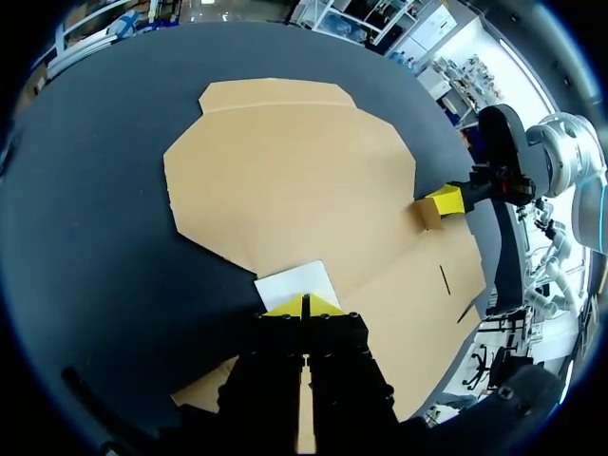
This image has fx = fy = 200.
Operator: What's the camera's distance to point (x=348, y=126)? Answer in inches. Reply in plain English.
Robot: Relative to the camera, point (x=348, y=126) sits at a depth of 7.7 inches.
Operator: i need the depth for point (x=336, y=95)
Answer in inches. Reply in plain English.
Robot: Along the camera's viewing axis, point (x=336, y=95) is 8.3 inches out.
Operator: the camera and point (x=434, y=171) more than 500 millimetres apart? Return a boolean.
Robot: false
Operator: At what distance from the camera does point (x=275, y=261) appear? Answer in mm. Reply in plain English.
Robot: The camera is separated from point (x=275, y=261) by 124 millimetres.
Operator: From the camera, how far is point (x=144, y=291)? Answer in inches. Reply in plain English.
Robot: From the viewpoint of this photo, point (x=144, y=291) is 3.4 inches away.
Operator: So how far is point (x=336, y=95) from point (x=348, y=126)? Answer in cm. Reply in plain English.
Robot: Point (x=336, y=95) and point (x=348, y=126) sit about 5.7 centimetres from each other.
